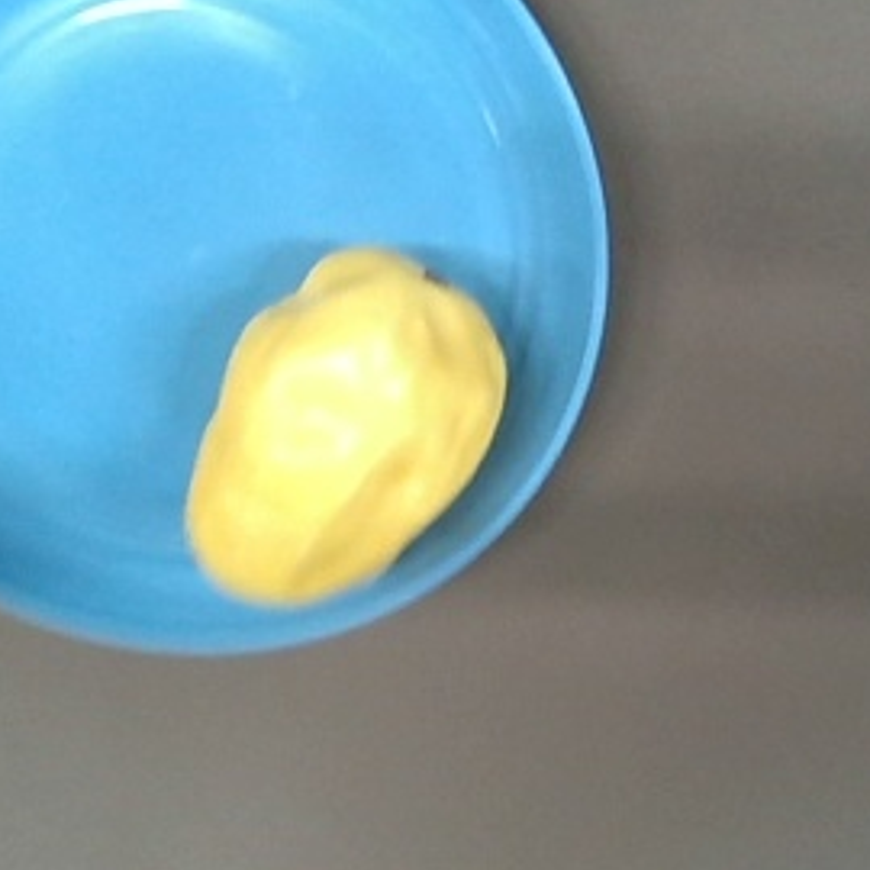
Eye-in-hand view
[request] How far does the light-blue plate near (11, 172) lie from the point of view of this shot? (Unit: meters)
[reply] Approximately 0.294 m.
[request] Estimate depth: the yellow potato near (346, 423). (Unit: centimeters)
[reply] Approximately 27.4 cm.
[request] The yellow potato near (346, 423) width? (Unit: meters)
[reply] Approximately 0.059 m.
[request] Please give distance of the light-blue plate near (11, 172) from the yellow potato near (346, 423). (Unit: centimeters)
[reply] Approximately 10.5 cm.
